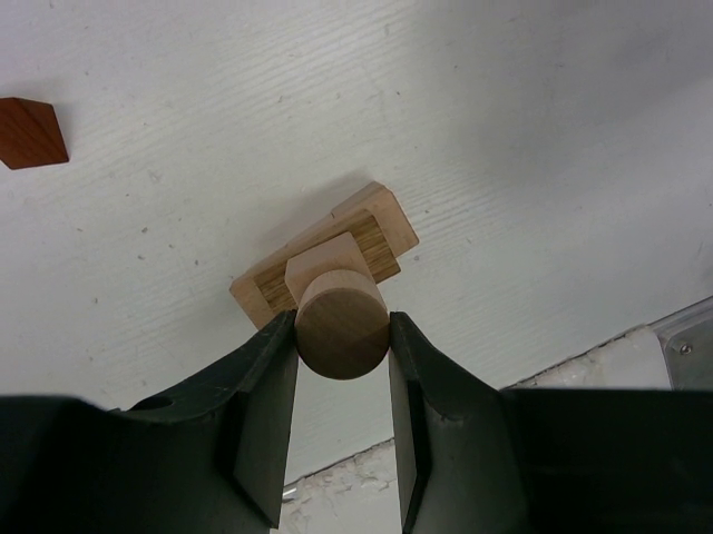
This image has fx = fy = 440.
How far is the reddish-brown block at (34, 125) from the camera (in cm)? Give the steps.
True size ≈ 3.3 cm
Edge pixels: (34, 101), (34, 166)
Apparent size = 166 - 101 = 65 px
Distance from the camera = focal length · true size / apparent size = 440 · 3.3 / 65 = 22.3 cm
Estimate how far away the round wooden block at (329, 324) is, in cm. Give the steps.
True size ≈ 2.7 cm
Edge pixels: (295, 324), (388, 324)
Apparent size = 388 - 295 = 93 px
Distance from the camera = focal length · true size / apparent size = 440 · 2.7 / 93 = 12.8 cm
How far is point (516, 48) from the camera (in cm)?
23.1
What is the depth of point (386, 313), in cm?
12.8
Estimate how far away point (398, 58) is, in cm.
22.5
